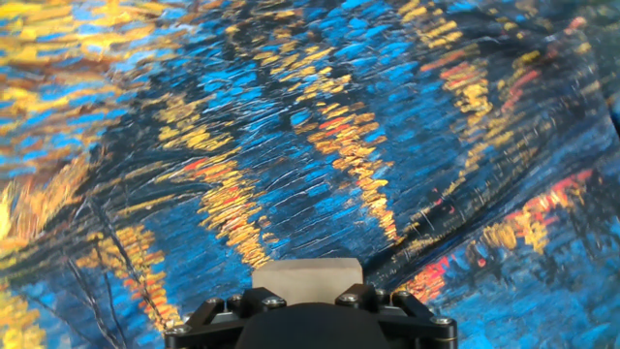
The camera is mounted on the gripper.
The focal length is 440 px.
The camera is forty-six centimetres above the tabletop.
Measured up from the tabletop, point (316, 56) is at zero centimetres.
